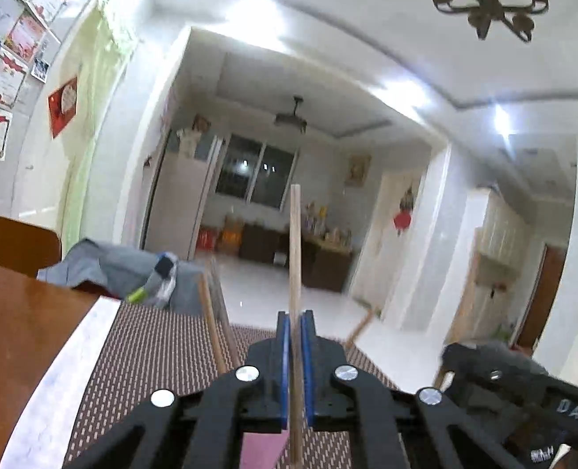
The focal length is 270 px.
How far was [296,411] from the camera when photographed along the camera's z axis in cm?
9.7

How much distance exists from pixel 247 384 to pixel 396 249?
3.727m

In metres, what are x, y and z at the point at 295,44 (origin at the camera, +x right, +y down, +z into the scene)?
(0.056, -1.755, 2.052)

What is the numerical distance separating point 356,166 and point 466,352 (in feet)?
15.793

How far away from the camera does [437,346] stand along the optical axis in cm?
265.2

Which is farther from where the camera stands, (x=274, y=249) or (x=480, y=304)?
(x=274, y=249)

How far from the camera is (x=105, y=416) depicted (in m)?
0.214

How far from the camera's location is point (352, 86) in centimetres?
236.3

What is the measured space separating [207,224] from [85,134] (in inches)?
126.75

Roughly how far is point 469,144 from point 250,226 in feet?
11.806

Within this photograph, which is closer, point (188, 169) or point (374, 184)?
point (188, 169)

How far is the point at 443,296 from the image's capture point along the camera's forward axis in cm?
297.5

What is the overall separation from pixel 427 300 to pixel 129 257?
3249mm

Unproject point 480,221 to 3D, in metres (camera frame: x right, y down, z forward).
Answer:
(2.322, -0.197, 2.716)

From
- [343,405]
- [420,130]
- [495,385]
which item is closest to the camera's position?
[343,405]

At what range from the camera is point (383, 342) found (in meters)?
2.458

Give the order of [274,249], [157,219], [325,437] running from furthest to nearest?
[274,249] → [157,219] → [325,437]

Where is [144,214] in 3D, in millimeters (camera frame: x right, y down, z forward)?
(-1737, -263, 2938)

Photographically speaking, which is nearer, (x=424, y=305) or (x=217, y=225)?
(x=424, y=305)

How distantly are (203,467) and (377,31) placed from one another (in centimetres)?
247.3

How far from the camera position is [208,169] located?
343.2 centimetres

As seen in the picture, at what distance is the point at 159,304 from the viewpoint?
0.606 metres

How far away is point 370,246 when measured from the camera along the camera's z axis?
3.839 meters
